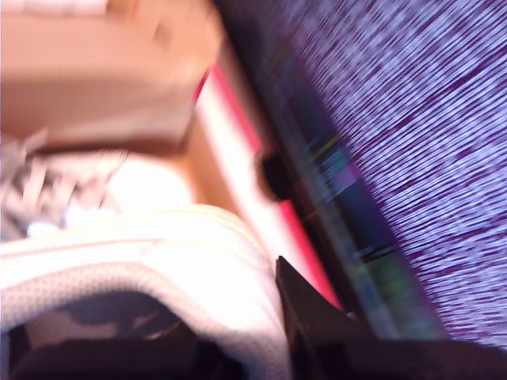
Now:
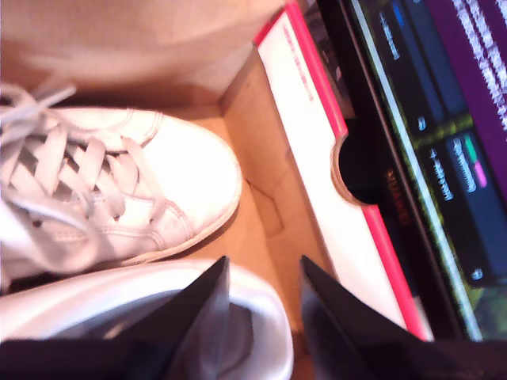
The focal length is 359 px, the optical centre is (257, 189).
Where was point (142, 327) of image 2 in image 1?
on the gripper
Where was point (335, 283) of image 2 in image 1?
on the gripper
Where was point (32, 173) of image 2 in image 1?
[26, 200]
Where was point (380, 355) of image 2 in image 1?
on the gripper
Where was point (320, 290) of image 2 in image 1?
on the gripper
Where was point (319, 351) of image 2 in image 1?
on the gripper
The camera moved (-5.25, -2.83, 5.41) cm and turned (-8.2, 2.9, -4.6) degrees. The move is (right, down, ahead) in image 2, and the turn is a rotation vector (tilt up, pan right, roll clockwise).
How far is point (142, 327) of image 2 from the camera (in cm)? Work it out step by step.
Same point in image 1: it moves with the camera, so can't triangulate
Depth ≈ 8.3 cm
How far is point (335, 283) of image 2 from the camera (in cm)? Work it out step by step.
Same point in image 1: it moves with the camera, so can't triangulate
Depth ≈ 10.7 cm
